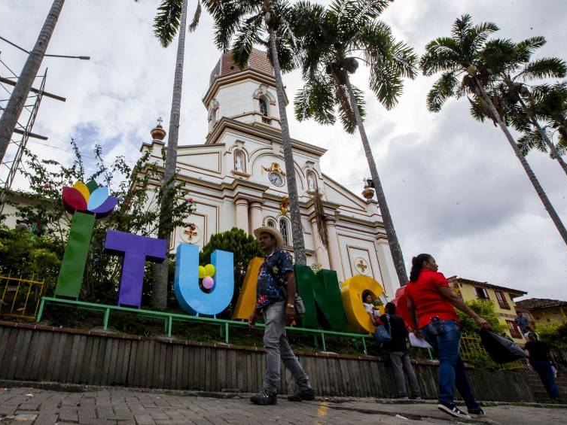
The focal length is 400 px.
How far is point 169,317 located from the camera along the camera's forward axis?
21.7ft

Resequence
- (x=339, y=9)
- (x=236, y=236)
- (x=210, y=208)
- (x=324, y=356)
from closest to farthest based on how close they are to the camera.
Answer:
(x=324, y=356), (x=236, y=236), (x=339, y=9), (x=210, y=208)

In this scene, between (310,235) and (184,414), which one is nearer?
(184,414)

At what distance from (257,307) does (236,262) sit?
692 cm

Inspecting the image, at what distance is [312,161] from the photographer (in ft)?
83.7

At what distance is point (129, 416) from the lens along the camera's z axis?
2.81 meters

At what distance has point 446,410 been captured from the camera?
3736 mm

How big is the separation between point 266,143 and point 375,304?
14.3 meters

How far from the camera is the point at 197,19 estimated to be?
15.8 meters

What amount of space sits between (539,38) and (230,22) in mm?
14875

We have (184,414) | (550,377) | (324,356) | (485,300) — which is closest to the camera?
(184,414)

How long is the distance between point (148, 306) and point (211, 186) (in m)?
11.9

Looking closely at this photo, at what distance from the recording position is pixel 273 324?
442 centimetres

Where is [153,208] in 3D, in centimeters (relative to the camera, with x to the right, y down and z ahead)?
(-309, -9, 961)

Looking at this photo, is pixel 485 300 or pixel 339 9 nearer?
pixel 339 9

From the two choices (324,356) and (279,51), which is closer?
(324,356)

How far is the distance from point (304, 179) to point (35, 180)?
17450mm

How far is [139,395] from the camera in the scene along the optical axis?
4245mm

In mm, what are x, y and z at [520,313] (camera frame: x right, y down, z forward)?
(19980, 8498, 33680)

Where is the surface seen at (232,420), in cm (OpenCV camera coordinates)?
(-36, 147, 284)

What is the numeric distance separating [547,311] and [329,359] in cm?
3598

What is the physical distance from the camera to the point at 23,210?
7.60 metres

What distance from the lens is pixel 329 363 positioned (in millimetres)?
6643
